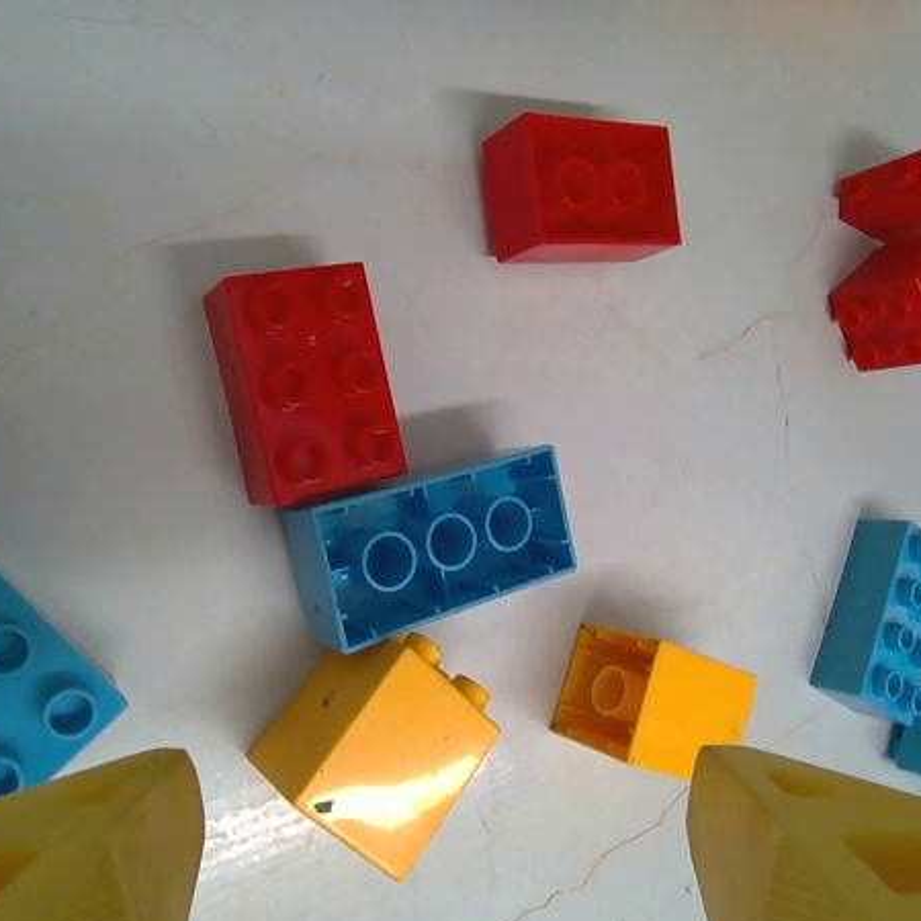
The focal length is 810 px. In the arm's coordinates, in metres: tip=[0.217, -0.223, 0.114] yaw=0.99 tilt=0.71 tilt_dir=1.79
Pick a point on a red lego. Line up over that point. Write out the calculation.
Red lego: at (310, 377)
Where the gripper would land: (217, 666)
Offset right in the image: about 0.013 m
Offset up in the image: about 0.061 m
Image right, in the arm's axes = (cos(yaw), sin(yaw)) = (cos(0.99), sin(0.99)) = (0.549, 0.836)
Image up, in the arm's axes = (-sin(yaw), cos(yaw)) = (-0.836, 0.549)
Move = offset right * image right + offset up * image up = 0.013 * (0.549, 0.836) + 0.061 * (-0.836, 0.549) = (-0.044, 0.044) m
New position = tip + move = (0.217, -0.223) + (-0.044, 0.044) = (0.173, -0.179) m
Distance to move = sqrt((-0.044)^2 + 0.044^2) = 0.062 m
Lined up to begin with (within 0.02 m)? 0.062 >= 0.02, so no
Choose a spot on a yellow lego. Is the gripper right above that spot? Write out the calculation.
Yellow lego: at (379, 748)
Where the gripper would land: (217, 666)
Offset right in the image: about 0.025 m
Offset up in the image: about -0.014 m
Image right, in the arm's axes = (cos(yaw), sin(yaw)) = (cos(0.99), sin(0.99)) = (0.549, 0.836)
Image up, in the arm's axes = (-sin(yaw), cos(yaw)) = (-0.836, 0.549)
Move = offset right * image right + offset up * image up = 0.025 * (0.549, 0.836) + (-0.014) * (-0.836, 0.549) = (0.025, 0.013) m
New position = tip + move = (0.217, -0.223) + (0.025, 0.013) = (0.242, -0.210) m
Distance to move = sqrt(0.025^2 + 0.013^2) = 0.028 m
Lined up (within 0.02 m)? 0.028 >= 0.02, so no
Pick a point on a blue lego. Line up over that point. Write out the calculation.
Blue lego: at (430, 541)
Where the gripper would land: (217, 666)
Offset right in the image: about 0.041 m
Offset up in the image: about 0.027 m
Image right, in the arm's axes = (cos(yaw), sin(yaw)) = (cos(0.99), sin(0.99)) = (0.549, 0.836)
Image up, in the arm's axes = (-sin(yaw), cos(yaw)) = (-0.836, 0.549)
Move = offset right * image right + offset up * image up = 0.041 * (0.549, 0.836) + 0.027 * (-0.836, 0.549) = (0.000, 0.049) m
New position = tip + move = (0.217, -0.223) + (0.000, 0.049) = (0.217, -0.174) m
Distance to move = sqrt(0.000^2 + 0.049^2) = 0.049 m
Lined up to begin with (within 0.02 m)? 0.049 >= 0.02, so no
